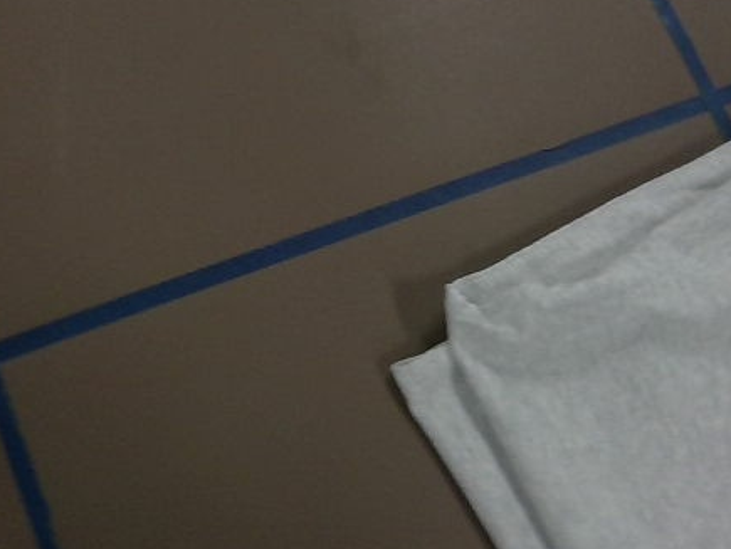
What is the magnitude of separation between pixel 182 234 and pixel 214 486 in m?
0.117

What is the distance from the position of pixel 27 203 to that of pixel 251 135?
0.110 metres

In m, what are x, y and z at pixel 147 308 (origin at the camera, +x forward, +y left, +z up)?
(0.350, 0.100, -0.015)

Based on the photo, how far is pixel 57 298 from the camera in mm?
348

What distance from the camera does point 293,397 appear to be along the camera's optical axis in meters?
0.359

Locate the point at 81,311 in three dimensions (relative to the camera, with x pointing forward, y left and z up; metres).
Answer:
(0.345, 0.128, -0.017)

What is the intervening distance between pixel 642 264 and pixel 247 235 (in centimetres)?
19.5

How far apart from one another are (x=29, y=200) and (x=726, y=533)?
361mm

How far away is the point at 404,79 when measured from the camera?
0.398 meters

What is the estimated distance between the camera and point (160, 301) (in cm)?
35.2

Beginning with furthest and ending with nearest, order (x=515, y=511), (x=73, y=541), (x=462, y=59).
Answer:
(x=462, y=59), (x=515, y=511), (x=73, y=541)

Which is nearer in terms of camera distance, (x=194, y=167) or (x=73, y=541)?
(x=73, y=541)

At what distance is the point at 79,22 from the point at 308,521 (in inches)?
10.33

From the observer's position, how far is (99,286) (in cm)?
35.2

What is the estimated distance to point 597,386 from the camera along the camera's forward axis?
37.6 cm

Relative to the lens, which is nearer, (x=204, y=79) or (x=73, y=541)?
(x=73, y=541)

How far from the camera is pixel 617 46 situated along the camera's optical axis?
16.88 inches

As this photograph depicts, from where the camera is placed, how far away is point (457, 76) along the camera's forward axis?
406mm

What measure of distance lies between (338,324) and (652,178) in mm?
182

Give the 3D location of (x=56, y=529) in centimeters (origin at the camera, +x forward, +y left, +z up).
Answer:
(32.9, 13.3, -11.1)

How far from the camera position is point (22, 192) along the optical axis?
354 mm

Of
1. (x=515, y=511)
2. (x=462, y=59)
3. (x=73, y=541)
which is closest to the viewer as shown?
(x=73, y=541)

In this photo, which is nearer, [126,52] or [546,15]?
[126,52]
